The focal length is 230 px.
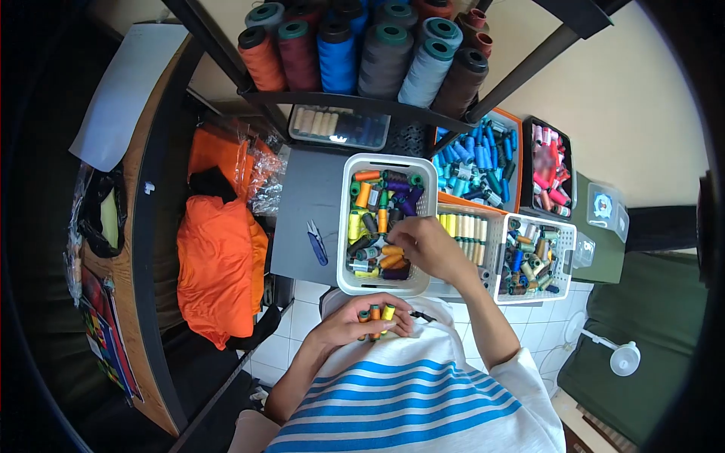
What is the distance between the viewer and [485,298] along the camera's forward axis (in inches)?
12.25

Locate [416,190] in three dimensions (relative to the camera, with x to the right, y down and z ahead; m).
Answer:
(0.114, -0.077, 0.457)

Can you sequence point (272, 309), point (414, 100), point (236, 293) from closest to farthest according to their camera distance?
point (414, 100) → point (236, 293) → point (272, 309)

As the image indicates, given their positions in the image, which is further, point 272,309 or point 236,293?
point 272,309

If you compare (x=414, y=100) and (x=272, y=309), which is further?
(x=272, y=309)

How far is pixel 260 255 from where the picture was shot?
0.718 meters

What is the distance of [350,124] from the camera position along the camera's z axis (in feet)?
1.393

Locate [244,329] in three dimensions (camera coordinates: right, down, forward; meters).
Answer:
(-0.399, 0.347, 0.673)

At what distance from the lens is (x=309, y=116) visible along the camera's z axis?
42.5 centimetres

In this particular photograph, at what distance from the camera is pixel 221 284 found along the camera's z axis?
25.08 inches

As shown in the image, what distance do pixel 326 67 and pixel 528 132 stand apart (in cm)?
49.8

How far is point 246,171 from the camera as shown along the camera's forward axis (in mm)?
602

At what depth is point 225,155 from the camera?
1.813 feet

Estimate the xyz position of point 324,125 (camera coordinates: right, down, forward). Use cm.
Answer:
(-7.1, -20.4, 42.6)

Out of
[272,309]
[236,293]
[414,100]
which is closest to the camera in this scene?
[414,100]

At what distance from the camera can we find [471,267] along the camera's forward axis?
1.029 ft

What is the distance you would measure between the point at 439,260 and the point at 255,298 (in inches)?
24.68

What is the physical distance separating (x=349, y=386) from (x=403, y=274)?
299 millimetres

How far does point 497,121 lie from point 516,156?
0.101 meters

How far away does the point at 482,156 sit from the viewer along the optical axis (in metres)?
0.465

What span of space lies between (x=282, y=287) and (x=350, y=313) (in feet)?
3.355

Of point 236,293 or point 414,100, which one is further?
point 236,293

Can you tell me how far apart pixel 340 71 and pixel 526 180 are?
48.4 centimetres
